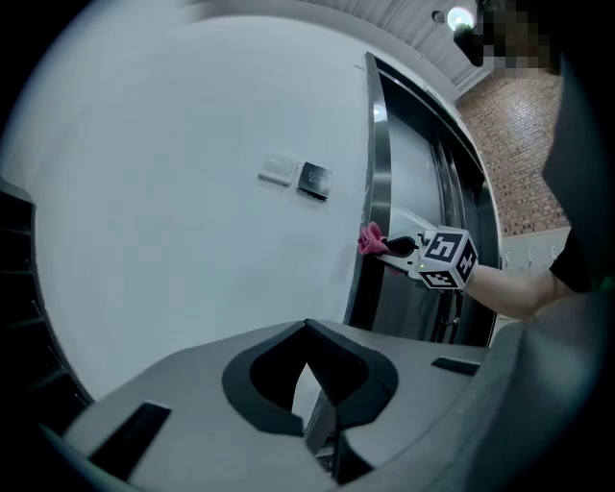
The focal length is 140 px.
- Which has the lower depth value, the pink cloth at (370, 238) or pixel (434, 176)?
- The pink cloth at (370, 238).
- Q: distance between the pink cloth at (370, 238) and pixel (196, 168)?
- 45.6 centimetres.
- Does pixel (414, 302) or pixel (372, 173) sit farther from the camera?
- Pixel (414, 302).
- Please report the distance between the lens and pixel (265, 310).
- 30.4 centimetres.
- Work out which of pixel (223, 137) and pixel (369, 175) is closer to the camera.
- Pixel (223, 137).
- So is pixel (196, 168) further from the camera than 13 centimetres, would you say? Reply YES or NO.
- YES.
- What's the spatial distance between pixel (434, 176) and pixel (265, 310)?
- 139.1 centimetres.
